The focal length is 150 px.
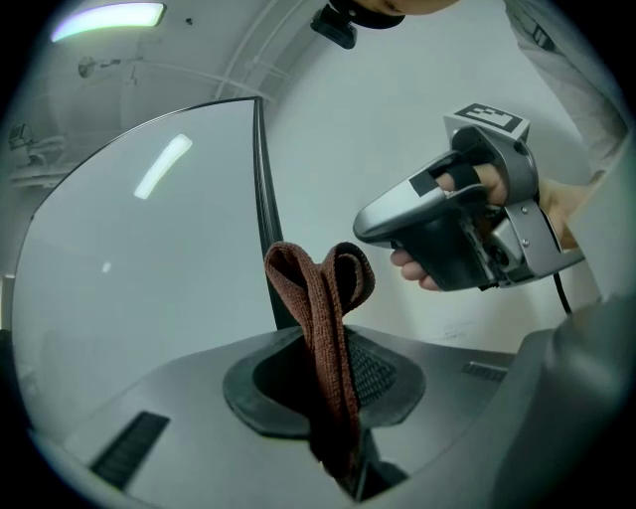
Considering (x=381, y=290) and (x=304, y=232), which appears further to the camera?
(x=304, y=232)

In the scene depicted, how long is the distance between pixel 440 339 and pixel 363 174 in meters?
0.511

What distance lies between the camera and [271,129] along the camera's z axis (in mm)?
1100

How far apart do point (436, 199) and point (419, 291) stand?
30.9 centimetres

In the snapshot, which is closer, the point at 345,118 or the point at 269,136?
the point at 345,118

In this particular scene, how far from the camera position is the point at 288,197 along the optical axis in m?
0.802

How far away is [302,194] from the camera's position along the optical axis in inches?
27.47

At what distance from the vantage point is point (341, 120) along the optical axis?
510 millimetres

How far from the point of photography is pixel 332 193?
21.58 inches

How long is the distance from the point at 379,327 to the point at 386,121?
641 mm

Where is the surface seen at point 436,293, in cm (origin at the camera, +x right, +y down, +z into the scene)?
(26.6, 9.3, 28.4)

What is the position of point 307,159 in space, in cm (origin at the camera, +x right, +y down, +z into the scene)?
(-6.0, -46.7, 67.7)

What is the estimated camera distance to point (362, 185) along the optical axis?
448mm

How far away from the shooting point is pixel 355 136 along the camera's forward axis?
462 mm

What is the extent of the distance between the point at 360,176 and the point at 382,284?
347mm

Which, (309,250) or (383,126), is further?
(309,250)

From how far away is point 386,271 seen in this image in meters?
0.386
